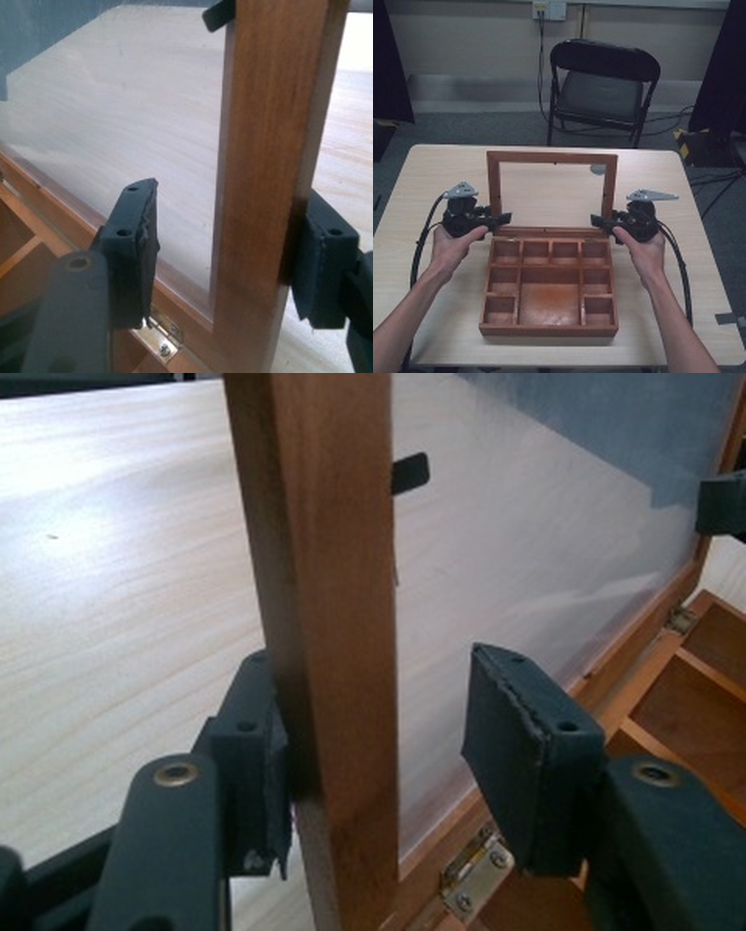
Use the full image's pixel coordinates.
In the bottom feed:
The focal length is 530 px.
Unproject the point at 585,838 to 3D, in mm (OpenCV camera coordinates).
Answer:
(28, 25, 71)

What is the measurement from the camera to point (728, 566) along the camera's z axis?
43.0 centimetres

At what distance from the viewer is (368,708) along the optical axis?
73mm

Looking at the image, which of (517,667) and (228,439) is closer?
(517,667)

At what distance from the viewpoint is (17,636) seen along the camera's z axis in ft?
0.64

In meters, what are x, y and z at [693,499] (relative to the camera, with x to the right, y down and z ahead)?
(0.131, -0.063, 0.225)

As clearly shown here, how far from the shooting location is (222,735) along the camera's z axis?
0.227 ft

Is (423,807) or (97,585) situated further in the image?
(97,585)

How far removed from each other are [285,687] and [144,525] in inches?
9.06

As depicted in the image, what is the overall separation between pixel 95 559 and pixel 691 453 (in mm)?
251

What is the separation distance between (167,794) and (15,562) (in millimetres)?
215

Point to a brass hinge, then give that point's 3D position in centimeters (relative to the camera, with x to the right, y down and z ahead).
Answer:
(472, 864), at (2.2, 4.7, 11.8)

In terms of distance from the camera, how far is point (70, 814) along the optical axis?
6.25 inches

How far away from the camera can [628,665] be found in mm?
212

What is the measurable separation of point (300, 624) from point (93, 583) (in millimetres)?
203

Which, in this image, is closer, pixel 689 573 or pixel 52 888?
pixel 52 888

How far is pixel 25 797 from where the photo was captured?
0.16m

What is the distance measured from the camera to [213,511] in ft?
0.94
